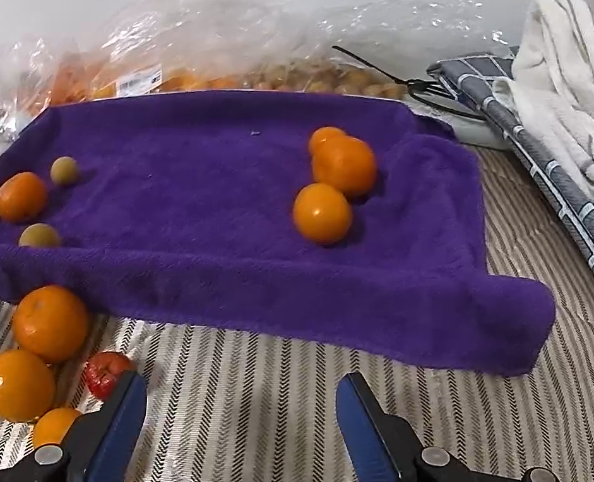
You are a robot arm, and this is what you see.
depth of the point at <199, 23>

370 millimetres.

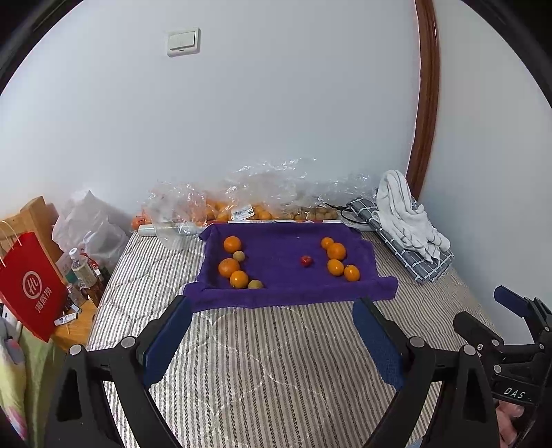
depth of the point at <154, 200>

478 millimetres.

